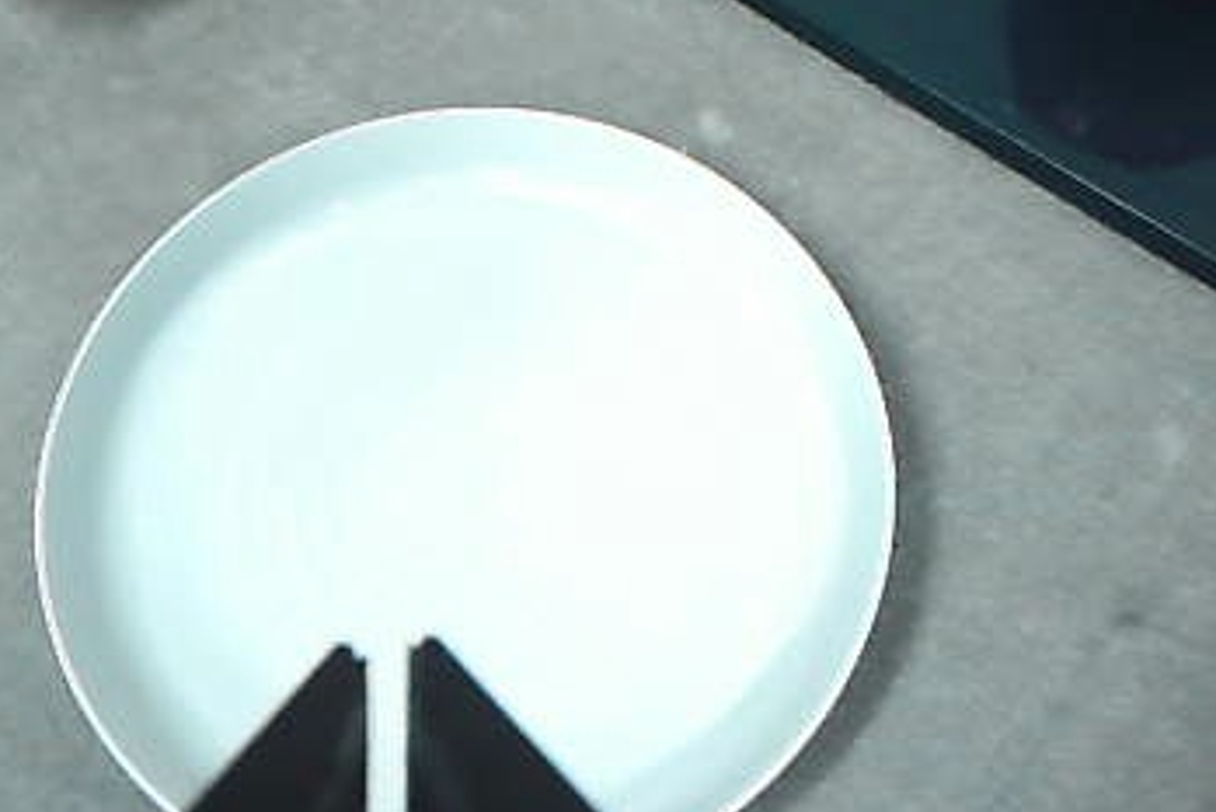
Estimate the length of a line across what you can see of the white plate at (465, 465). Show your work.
Physical size ≈ 18.6 cm
Edges: (39, 573), (890, 426)
Apparent size = √((890 − 39)² + (573 − 426)²) = 864 px
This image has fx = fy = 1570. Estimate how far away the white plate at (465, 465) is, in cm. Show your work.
Distance = focal length × physical size ÷ apparent size = 1570 × 18.6 ÷ 864 = 33.8 cm
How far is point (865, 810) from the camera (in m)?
0.312
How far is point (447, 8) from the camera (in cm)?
42.4
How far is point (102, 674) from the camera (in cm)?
33.7
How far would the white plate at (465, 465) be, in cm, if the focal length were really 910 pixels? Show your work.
Distance = focal length × physical size ÷ apparent size = 910 × 18.6 ÷ 864 = 19.6 cm
